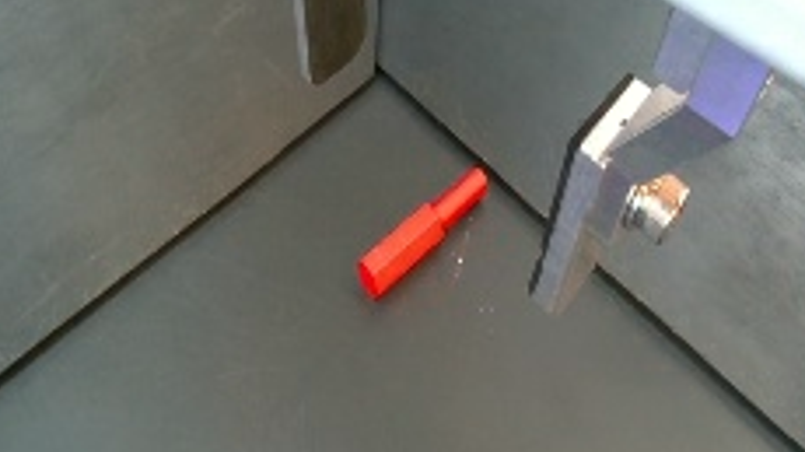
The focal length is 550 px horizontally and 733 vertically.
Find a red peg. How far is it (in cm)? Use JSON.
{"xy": [418, 236], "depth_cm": 34.5}
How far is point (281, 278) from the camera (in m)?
0.35
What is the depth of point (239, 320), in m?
0.34
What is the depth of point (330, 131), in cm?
41.6
